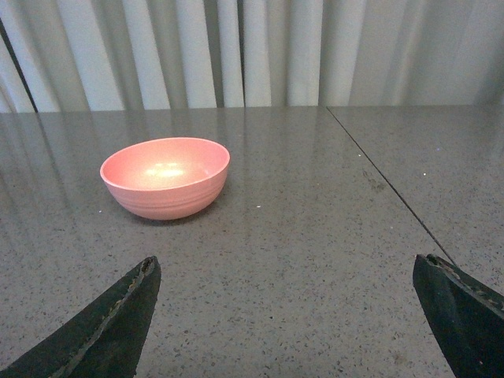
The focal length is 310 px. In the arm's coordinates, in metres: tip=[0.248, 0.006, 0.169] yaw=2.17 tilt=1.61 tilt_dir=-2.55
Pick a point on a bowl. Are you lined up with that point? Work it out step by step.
Bowl: at (166, 177)
Spot straight below the gripper: below the image
Error right in the image ≈ -0.120 m
Error up in the image ≈ 0.285 m
Image right, in the arm's axes = (cos(yaw), sin(yaw)) = (cos(2.17), sin(2.17)) = (-0.564, 0.826)
Image up, in the arm's axes = (-sin(yaw), cos(yaw)) = (-0.826, -0.564)
Move = error right · image right + error up · image up = -0.120 · (-0.564, 0.826) + 0.285 · (-0.826, -0.564) = (-0.168, -0.260) m
Goal = tip + move = (0.248, 0.006) + (-0.168, -0.260) = (0.080, -0.254) m
Length of the move = √((-0.168)² + (-0.260)²) = 0.310 m
Lined up (within 0.02 m)? 0.310 ≥ 0.02, so no
